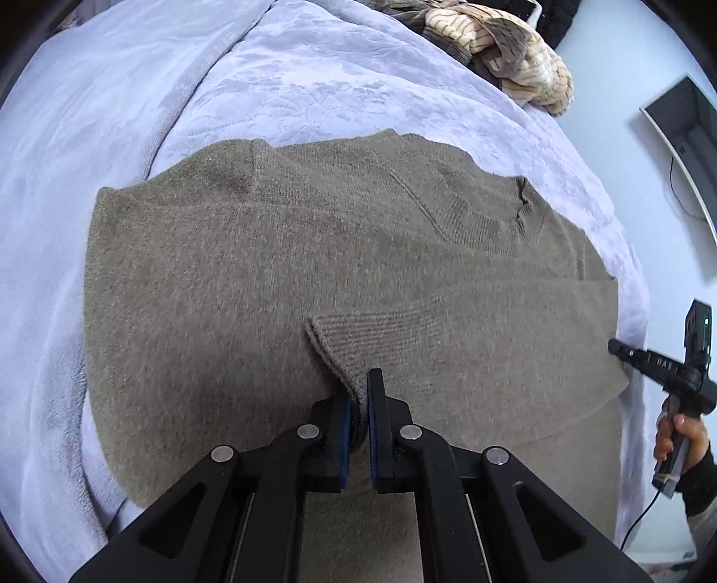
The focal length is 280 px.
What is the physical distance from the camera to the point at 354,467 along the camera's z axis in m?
0.11

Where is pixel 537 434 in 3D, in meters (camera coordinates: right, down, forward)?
(0.124, 0.088, 0.150)

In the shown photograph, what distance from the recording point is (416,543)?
0.11 metres

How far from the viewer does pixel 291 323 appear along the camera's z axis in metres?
0.11

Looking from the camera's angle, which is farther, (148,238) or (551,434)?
(551,434)

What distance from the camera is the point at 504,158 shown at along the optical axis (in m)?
0.21

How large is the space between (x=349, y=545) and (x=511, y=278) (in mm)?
191

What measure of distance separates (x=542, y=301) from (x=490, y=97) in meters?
0.29

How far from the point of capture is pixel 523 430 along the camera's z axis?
0.480ft

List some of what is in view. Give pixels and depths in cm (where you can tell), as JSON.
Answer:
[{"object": "dark wall-mounted screen", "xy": [685, 130]}, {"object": "taupe knit sweater", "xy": [278, 268], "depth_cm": 11.7}]

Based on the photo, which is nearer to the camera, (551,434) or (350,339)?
(350,339)

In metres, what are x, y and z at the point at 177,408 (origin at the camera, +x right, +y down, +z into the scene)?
(-0.074, 0.040, 0.088)

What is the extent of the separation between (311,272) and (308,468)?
0.269 feet

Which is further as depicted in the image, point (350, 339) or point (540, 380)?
point (540, 380)

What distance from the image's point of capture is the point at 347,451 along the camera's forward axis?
74 millimetres

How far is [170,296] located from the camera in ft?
0.32

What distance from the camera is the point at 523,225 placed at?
19.8cm

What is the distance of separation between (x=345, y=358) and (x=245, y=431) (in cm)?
5.3
